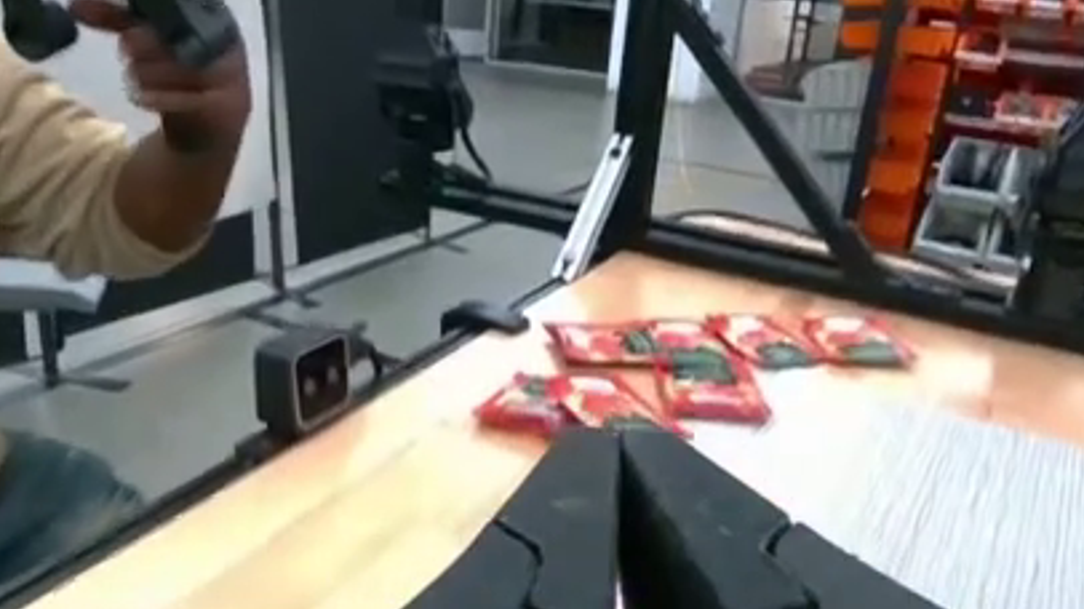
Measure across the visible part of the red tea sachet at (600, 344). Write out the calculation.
Actual span ≈ 6.8 cm
Endpoints: (554, 344), (652, 344)
Span in pixels = 652 - 554 = 98 px
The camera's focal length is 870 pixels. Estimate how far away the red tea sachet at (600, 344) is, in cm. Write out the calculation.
Distance from the camera = focal length × actual span / span in pixels = 870 × 6.8 / 98 = 60.4 cm
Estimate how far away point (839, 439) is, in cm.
48.7
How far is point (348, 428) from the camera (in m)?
0.46
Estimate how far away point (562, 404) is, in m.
0.50
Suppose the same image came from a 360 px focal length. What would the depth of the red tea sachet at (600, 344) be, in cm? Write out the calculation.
Distance from the camera = focal length × actual span / span in pixels = 360 × 6.8 / 98 = 25.0 cm
